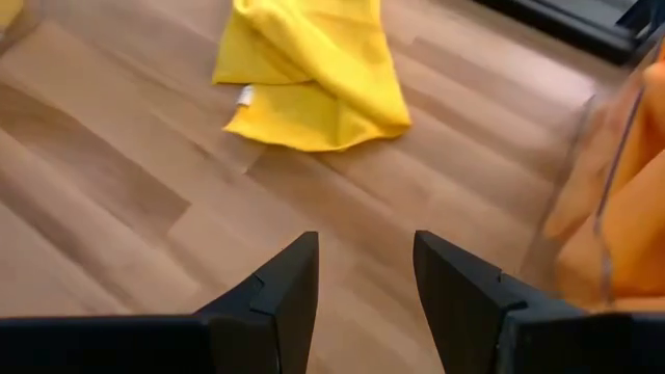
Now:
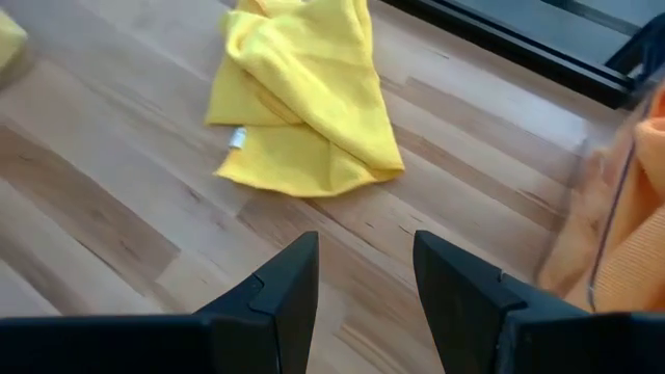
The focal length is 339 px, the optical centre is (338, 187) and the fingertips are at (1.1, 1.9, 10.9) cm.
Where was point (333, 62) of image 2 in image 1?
[341, 20]
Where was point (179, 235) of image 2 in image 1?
[188, 190]
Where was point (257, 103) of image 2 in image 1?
[264, 62]
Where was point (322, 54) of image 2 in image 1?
[331, 11]
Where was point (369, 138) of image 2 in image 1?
[377, 96]
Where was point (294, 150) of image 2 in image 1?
[303, 107]
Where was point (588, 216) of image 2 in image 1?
[593, 166]
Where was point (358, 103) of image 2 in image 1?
[367, 61]
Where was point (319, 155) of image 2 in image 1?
[327, 112]
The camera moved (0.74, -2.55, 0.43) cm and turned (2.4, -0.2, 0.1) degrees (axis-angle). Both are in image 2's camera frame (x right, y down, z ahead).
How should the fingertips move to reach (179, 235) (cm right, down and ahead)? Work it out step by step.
Match in image 1: (188, 190)
Lens distortion: small
Without the rotation = (188, 190) rotated by (-2.4, 0.2, -0.1) degrees = (189, 204)
Disparity in y = 204 - 235 = -31 px
Pixels from centre = 204 - 187 = 17 px
Depth = (focal length * move down - pixels from centre * move ahead) / disparity = (339 * (-2.55) - 17 * 0.43) / (-31) = (-864.45 - 7.31) / (-31) = -871.76 / (-31) = 28.1 cm
Right of the camera: about -13.4 cm
Down from the camera: about 4.0 cm
Offset = (right, down, depth) - fingertips = (-13.4, 4.0, 28.1) - (1.1, 1.9, 10.9) = (-14.5, 2.1, 17.2) cm
Would closing now pinch that exact spot? no
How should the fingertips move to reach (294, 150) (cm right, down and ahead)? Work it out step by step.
Match in image 1: (303, 107)
Lens distortion: small
Without the rotation = (303, 107) rotated by (-2.4, 0.2, -0.1) degrees = (304, 122)
Disparity in y = 122 - 150 = -28 px
Pixels from centre = 122 - 187 = -65 px
Depth = (focal length * move down - pixels from centre * move ahead) / disparity = (339 * (-2.55) - (-65) * 0.43) / (-28) = (-864.45 - (-27.95)) / (-28) = -836.5 / (-28) = 29.9 cm
Right of the camera = (x - centre x) * depth / focal length = (294 - 338) * 29.9 / 339 = -3.9 cm
Down from the camera = (y - centre y) * depth / focal length = (150 - 187) * 29.9 / 339 = -3.3 cm
Offset = (right, down, depth) - fingertips = (-3.9, -3.3, 29.9) - (1.1, 1.9, 10.9) = (-5.0, -5.2, 19.0) cm
Would closing now pinch that exact spot? no
